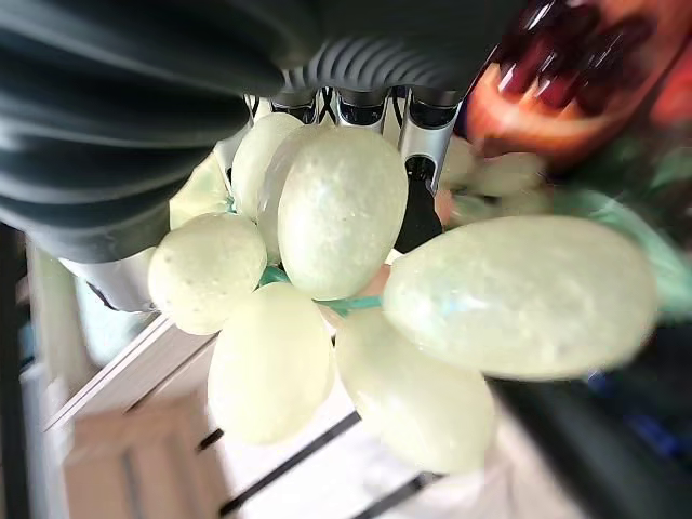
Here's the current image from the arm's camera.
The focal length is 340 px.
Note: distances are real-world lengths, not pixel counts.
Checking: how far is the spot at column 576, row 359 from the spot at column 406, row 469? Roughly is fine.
roughly 28 cm
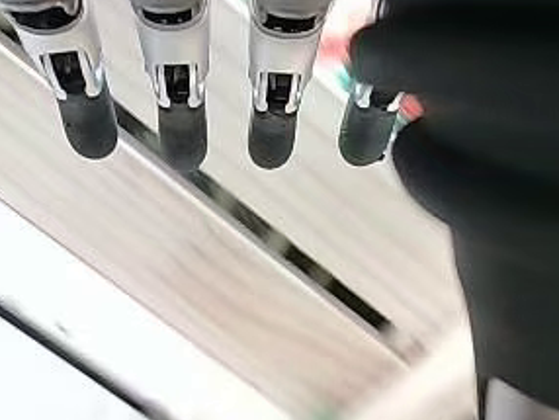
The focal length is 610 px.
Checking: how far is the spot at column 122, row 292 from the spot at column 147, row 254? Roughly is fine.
roughly 3 cm
